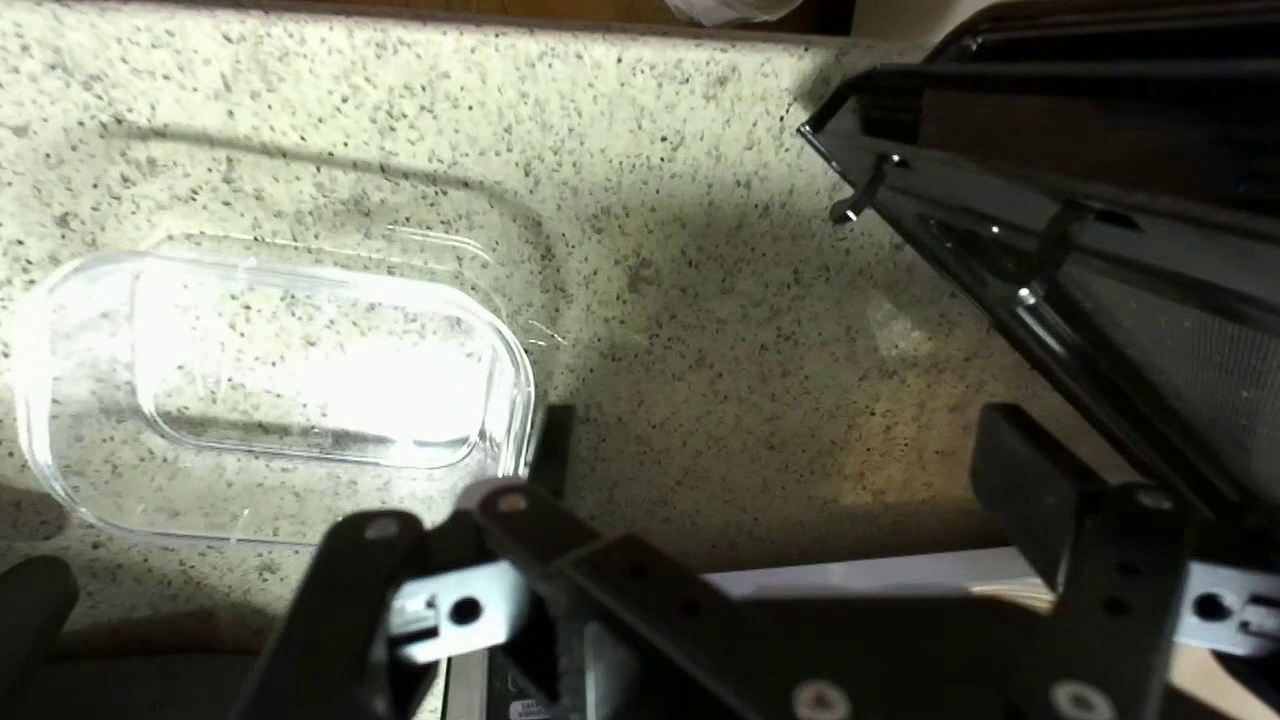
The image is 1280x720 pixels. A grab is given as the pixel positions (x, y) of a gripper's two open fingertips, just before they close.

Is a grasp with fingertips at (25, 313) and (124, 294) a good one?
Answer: No

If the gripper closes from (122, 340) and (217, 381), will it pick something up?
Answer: No

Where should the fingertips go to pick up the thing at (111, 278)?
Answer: [[10, 254], [142, 359]]

